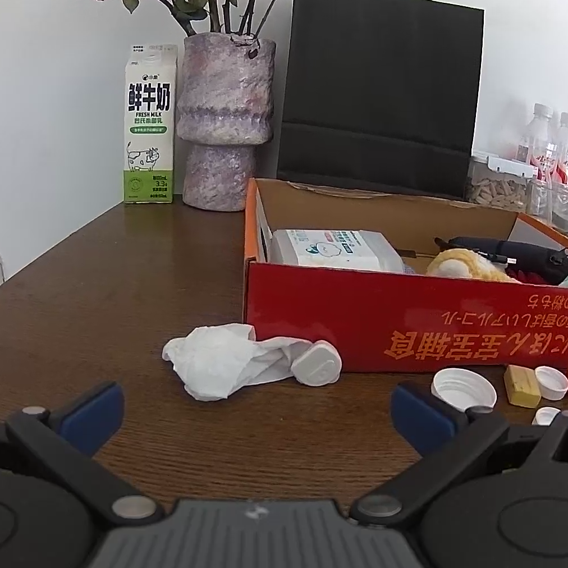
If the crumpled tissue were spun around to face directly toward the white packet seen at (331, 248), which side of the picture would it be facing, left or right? right
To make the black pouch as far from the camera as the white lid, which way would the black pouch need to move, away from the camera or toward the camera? toward the camera
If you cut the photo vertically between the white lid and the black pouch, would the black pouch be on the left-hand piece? no
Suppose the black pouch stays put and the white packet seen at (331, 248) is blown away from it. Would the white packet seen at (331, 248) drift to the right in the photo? no
